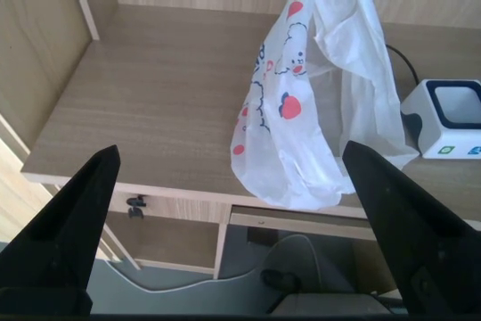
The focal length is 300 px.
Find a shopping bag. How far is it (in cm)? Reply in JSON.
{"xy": [310, 116], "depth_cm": 32.2}
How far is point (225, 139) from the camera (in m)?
0.473
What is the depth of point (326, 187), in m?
0.336
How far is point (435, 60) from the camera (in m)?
0.596
